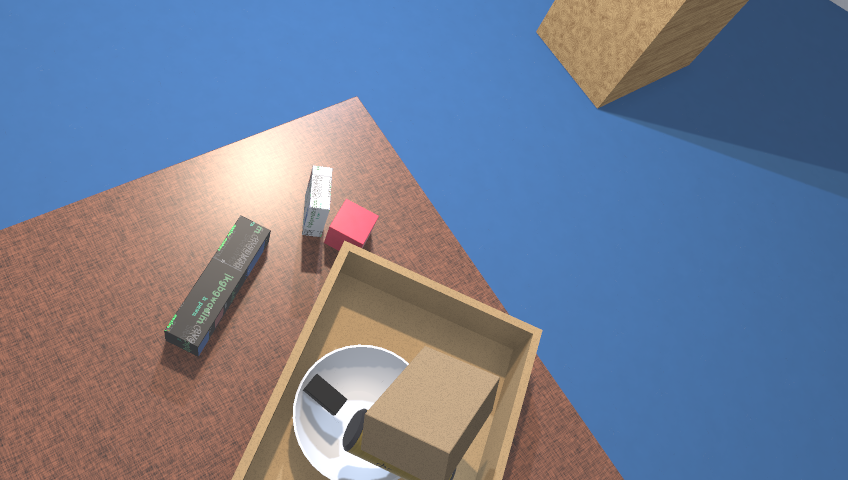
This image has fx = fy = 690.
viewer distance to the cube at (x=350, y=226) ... 97.6 cm.
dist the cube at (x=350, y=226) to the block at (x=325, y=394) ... 23.9 cm.
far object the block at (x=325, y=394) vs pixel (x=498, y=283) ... Pixel (x=498, y=283).
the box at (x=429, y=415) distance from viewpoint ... 77.9 cm.
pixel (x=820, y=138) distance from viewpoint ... 288.2 cm.
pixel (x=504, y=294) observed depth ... 214.0 cm.
